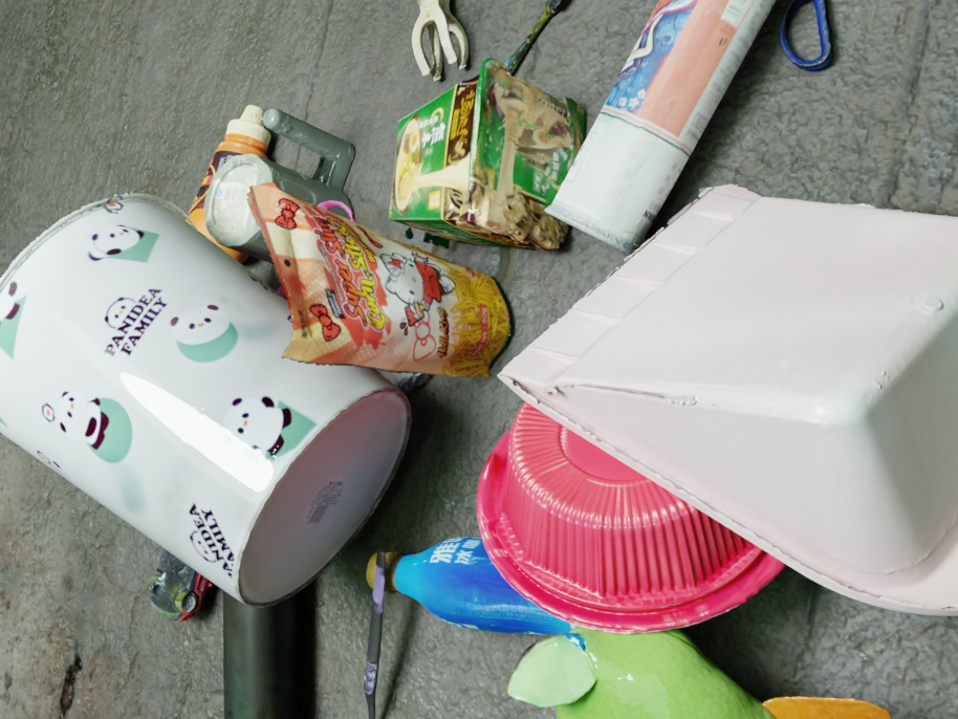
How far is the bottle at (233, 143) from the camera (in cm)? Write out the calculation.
Edge pixels: (255, 104), (226, 253)
Real size ≈ 14.0 cm
Size in the image = √((255 - 226)² + (253 - 104)²) = 152 px
Focal length ≈ 960 px
Depth = focal length · real size / size in the image = 960 · 14.0 / 152 = 88.4 cm
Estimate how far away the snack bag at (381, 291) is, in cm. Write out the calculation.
Edge pixels: (253, 214), (511, 324)
Real size ≈ 19.7 cm
Size in the image = √((511 - 253)² + (324 - 214)²) = 280 px
Depth = focal length · real size / size in the image = 960 · 19.7 / 280 = 67.5 cm
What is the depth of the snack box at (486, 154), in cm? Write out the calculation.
Edge pixels: (396, 144), (582, 144)
Real size ≈ 13.7 cm
Size in the image = 582 - 396 = 186 px
Depth = focal length · real size / size in the image = 960 · 13.7 / 186 = 70.7 cm
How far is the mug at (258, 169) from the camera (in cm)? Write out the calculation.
Edge pixels: (189, 213), (354, 213)
Real size ≈ 14.0 cm
Size in the image = 354 - 189 = 165 px
Depth = focal length · real size / size in the image = 960 · 14.0 / 165 = 81.5 cm
